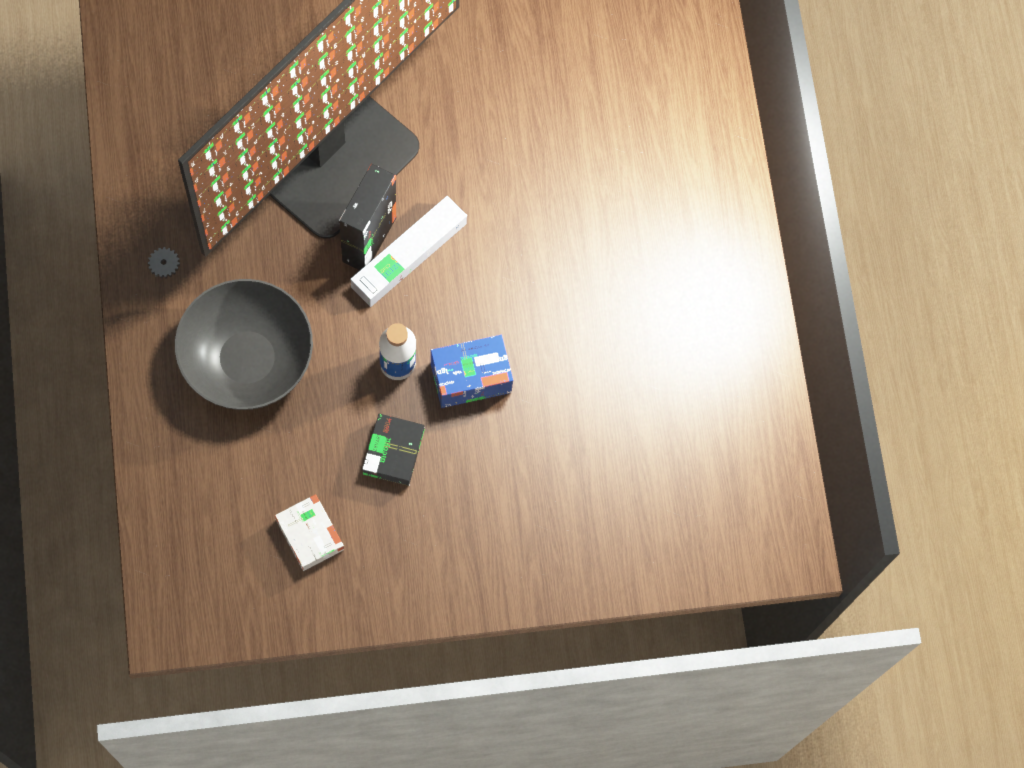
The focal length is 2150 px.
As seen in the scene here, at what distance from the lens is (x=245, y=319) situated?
3151 millimetres

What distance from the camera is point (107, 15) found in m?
3.30

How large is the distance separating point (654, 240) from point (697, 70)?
0.29 meters

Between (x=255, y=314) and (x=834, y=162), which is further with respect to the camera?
(x=834, y=162)

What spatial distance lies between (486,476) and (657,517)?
25.4 centimetres

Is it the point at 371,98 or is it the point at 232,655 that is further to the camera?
the point at 371,98

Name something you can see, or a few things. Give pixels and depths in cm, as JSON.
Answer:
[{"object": "box", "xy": [393, 449], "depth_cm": 308.1}]

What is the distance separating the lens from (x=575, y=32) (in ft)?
10.91

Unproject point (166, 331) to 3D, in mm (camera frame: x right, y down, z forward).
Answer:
(-507, -77, 3149)

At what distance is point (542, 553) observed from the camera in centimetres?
307.5

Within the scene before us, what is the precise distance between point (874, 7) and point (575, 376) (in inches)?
58.77

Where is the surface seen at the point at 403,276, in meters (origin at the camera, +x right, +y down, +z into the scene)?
(-0.161, -0.159, 3.181)

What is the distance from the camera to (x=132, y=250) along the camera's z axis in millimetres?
3185

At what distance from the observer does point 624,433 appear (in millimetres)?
3135

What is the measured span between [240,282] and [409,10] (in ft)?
1.51

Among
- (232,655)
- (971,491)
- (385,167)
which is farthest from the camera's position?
(971,491)

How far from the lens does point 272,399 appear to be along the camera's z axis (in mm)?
3086

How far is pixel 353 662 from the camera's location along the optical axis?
12.612 ft
